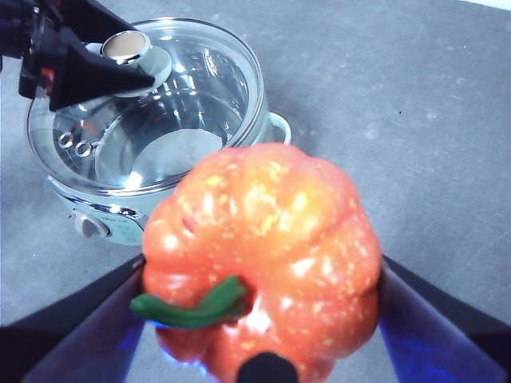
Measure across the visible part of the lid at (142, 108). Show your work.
True size ≈ 23.8 cm
Edge pixels: (45, 169), (244, 45)
Apparent size = √((244 - 45)² + (169 - 45)²) = 234 px
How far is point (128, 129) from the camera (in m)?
0.47
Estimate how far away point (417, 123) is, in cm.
49.4
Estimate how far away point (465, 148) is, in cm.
46.6
